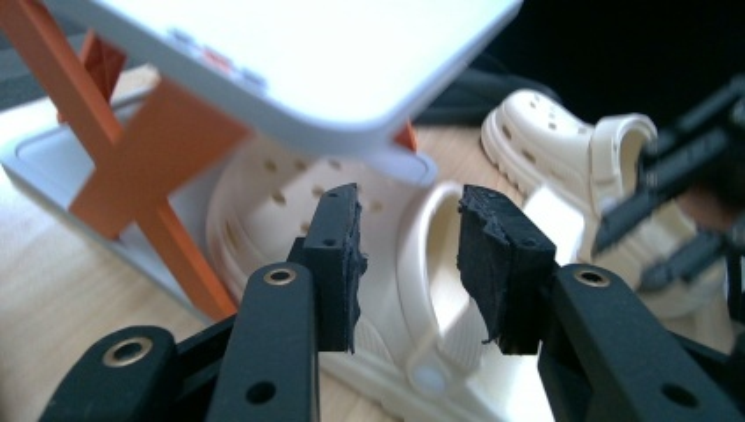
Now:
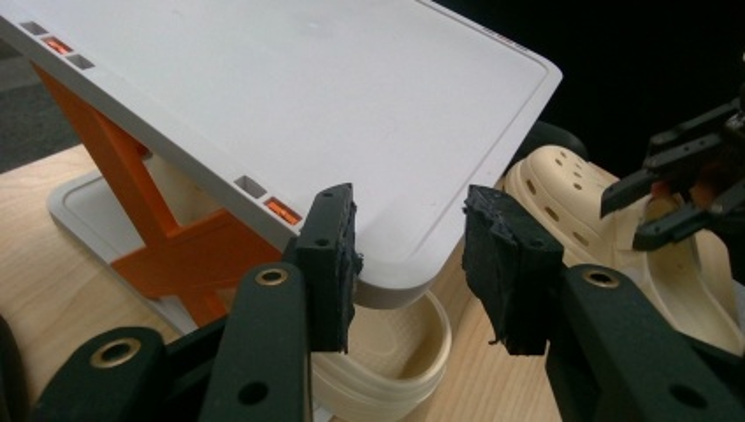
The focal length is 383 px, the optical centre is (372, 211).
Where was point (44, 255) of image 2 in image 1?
out of view
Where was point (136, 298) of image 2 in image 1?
[98, 243]
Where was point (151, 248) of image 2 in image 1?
[101, 166]
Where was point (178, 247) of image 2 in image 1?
[124, 150]
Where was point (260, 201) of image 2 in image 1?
[190, 46]
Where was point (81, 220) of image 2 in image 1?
[37, 170]
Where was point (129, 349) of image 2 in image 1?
on the gripper
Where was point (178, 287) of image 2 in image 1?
[133, 209]
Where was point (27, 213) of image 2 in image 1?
out of view
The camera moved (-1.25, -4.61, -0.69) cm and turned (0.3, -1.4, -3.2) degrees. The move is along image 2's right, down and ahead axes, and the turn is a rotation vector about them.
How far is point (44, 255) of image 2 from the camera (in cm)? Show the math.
In image 1: out of view, so can't triangulate
Estimated depth ≈ 25.8 cm
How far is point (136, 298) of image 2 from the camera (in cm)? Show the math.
In image 1: (98, 243)
Lens distortion: small
Without the rotation = (98, 243) rotated by (-0.3, 1.4, 3.2) degrees = (110, 230)
Disparity in y = 230 - 298 = -68 px
Pixels from centre = 230 - 211 = 19 px
Depth = (focal length × move down - pixels from centre × move ahead) / disparity = (383 × (-4.61) - 19 × (-0.69)) / (-68) = (-1765.63 - (-13.11)) / (-68) = -1752.52 / (-68) = 25.8 cm
